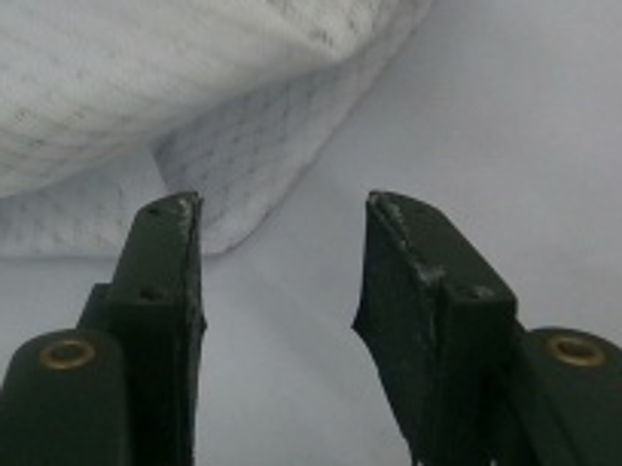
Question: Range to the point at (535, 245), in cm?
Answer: Somewhere near 15.6 cm.

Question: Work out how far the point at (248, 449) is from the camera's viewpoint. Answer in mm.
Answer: Estimated at 141 mm.

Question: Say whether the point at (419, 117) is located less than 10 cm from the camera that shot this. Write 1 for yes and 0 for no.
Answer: 0

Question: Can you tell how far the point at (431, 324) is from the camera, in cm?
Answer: Maybe 7.8 cm.

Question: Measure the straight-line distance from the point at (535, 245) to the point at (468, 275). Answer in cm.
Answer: Around 8.2 cm, point to point.

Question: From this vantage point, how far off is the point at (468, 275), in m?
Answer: Close to 0.080 m.

